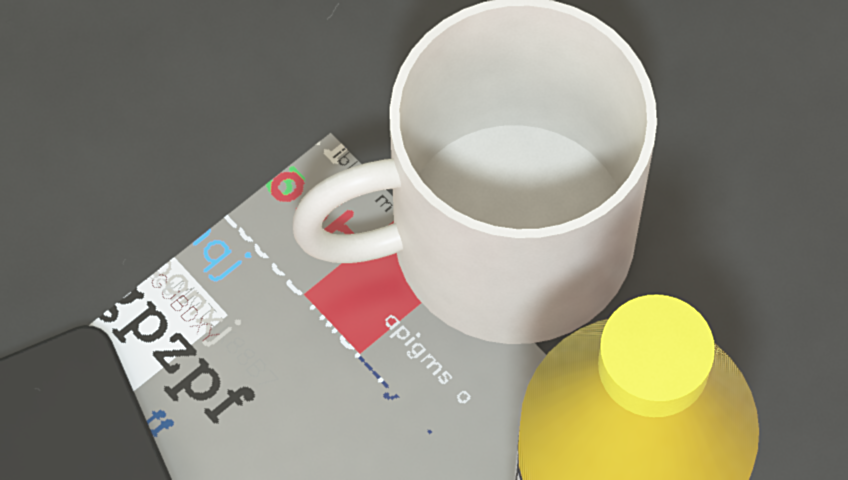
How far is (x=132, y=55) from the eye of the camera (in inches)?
37.46

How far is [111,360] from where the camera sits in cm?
89.5

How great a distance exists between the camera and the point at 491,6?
33.42 inches

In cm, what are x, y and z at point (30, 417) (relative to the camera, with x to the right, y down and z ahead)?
(-13.7, 6.2, 88.7)

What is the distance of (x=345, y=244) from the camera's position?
2.907ft

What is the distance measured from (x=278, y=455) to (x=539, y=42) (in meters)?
0.17

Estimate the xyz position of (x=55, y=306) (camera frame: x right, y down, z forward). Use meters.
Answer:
(-0.132, 0.024, 0.912)

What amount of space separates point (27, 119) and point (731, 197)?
26.1cm

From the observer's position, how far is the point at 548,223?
3.015 feet

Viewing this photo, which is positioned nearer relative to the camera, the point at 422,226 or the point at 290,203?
the point at 422,226

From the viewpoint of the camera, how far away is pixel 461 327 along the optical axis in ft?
2.96

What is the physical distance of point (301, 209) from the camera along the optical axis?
2.787ft

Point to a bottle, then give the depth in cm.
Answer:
(638,402), 67.3 cm

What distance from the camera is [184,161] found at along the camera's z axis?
3.066 ft

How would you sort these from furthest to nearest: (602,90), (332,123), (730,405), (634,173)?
(332,123)
(602,90)
(634,173)
(730,405)

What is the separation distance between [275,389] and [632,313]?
0.25 meters

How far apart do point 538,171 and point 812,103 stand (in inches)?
4.19
